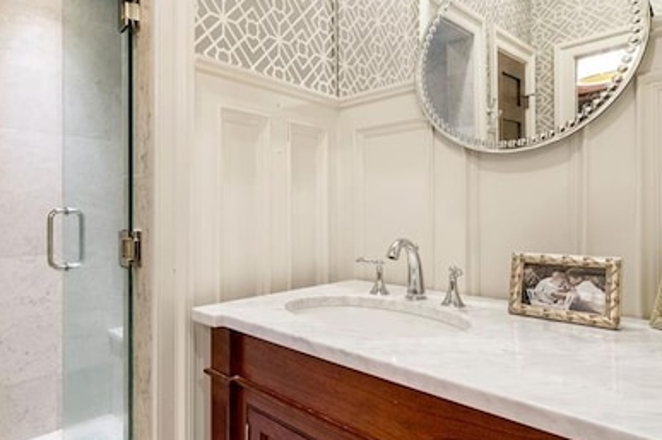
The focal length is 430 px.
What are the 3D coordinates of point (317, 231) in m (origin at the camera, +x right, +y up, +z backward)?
(-0.06, -0.04, -1.51)

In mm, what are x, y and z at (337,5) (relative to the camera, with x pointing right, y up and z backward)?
(8, 775, -1589)

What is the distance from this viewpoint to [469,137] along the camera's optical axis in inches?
51.5

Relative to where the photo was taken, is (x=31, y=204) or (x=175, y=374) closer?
(x=175, y=374)

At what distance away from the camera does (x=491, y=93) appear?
130 centimetres

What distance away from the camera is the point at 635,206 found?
1.10m

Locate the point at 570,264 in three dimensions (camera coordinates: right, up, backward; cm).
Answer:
(50, -10, -108)

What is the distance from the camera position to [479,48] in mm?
1332

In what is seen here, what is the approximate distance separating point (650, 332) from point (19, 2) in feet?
8.46

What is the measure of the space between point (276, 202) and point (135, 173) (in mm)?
444

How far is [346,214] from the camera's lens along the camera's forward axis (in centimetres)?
158

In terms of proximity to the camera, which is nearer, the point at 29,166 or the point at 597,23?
the point at 597,23

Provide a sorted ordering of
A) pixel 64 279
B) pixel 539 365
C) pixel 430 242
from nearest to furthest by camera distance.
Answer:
pixel 539 365, pixel 430 242, pixel 64 279

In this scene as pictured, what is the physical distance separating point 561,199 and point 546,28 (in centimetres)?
43

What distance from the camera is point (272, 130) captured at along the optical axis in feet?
4.40

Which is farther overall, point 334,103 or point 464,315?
point 334,103

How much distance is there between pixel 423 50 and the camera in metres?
1.40

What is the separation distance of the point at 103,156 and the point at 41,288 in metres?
0.98

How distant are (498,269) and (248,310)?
2.24 feet

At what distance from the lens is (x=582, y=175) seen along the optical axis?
3.84ft

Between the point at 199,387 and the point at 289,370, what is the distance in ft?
1.22

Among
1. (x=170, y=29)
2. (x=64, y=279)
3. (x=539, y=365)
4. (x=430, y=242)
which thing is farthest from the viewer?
(x=64, y=279)

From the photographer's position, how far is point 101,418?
135 cm
